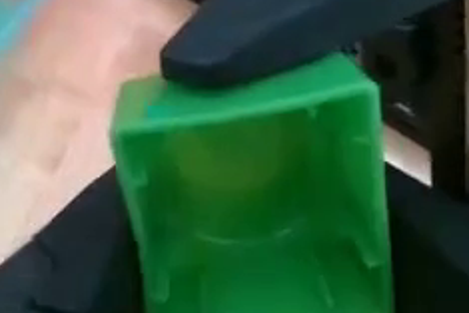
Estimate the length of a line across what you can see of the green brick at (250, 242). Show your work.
Actual size: about 3.1 cm
Opposite edges: (138, 251), (389, 233)
Size in pixels = sqrt((389 - 138)^2 + (251 - 233)^2) = 252 px
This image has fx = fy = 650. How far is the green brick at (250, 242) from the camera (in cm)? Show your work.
Depth = focal length * actual size / size in pixels = 650 * 3.1 / 252 = 8.0 cm
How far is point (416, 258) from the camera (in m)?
0.08
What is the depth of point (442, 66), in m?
0.15
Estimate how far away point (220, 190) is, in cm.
8.4
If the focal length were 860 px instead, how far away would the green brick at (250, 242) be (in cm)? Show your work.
Depth = focal length * actual size / size in pixels = 860 * 3.1 / 252 = 10.6 cm
